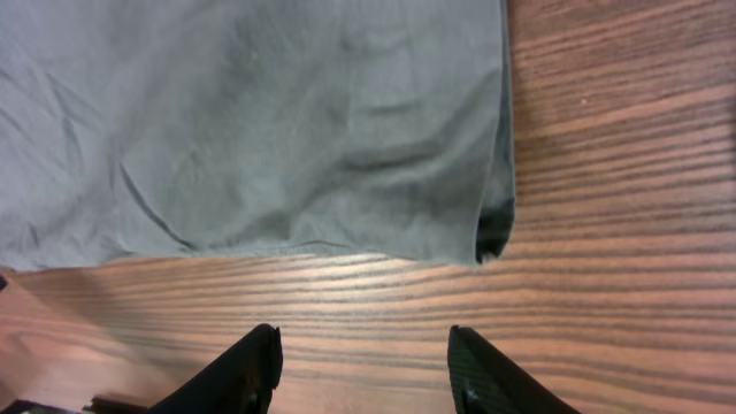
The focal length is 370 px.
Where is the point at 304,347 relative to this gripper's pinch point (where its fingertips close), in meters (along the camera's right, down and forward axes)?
(-0.041, 0.062, 0.158)

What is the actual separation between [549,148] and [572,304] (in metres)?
0.072

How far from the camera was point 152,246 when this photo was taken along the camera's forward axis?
249 mm

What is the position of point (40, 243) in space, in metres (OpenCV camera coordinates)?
(-0.278, 0.032, 0.317)

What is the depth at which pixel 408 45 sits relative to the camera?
13.0 centimetres

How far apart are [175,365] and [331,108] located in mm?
324

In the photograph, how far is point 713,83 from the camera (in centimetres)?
10.5

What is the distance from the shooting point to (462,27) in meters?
0.121

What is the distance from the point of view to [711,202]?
11.9 cm

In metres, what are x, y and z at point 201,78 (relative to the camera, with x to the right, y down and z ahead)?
(-0.075, -0.059, 0.171)

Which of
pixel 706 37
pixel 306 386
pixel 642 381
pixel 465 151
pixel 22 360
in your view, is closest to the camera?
pixel 706 37

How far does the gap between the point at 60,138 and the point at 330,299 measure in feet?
0.664

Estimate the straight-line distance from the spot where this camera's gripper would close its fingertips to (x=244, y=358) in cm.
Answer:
3.3

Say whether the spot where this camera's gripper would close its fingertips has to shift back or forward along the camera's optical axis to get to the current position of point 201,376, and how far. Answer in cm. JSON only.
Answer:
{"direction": "back", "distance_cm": 3.0}

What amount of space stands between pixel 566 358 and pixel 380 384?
4.62 inches

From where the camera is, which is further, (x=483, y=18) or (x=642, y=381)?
(x=642, y=381)

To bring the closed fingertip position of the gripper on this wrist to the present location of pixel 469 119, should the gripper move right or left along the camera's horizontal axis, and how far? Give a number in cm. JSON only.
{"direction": "right", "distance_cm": 3.8}

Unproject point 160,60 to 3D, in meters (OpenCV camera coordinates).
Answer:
(-0.097, -0.069, 0.175)

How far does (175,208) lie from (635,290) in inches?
9.40

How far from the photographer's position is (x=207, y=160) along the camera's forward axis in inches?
7.75

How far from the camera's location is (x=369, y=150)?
15.7cm

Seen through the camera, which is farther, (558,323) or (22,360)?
(22,360)

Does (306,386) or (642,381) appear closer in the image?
(642,381)

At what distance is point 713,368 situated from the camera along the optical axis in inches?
5.84

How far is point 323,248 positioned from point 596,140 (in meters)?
0.127

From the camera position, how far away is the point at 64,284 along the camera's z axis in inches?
14.01

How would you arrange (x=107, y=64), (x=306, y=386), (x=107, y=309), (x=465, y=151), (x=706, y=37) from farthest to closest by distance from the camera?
(x=107, y=309) → (x=306, y=386) → (x=107, y=64) → (x=465, y=151) → (x=706, y=37)
